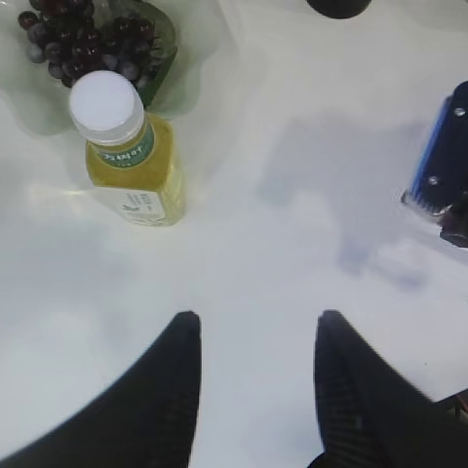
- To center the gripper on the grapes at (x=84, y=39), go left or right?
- left
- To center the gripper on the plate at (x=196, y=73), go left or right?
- left
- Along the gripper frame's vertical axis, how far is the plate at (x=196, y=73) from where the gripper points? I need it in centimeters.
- 3.6 centimeters up
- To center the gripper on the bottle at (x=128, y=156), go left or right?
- left
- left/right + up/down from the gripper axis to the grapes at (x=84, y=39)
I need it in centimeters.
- 16.0 centimeters left and 6.6 centimeters up
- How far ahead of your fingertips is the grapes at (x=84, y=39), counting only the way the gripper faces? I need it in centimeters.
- 37.7 centimeters
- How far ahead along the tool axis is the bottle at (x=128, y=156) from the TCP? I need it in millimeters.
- 203 millimeters
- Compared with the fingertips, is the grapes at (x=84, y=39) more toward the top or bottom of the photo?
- top
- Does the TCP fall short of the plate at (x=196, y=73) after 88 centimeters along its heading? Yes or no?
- no
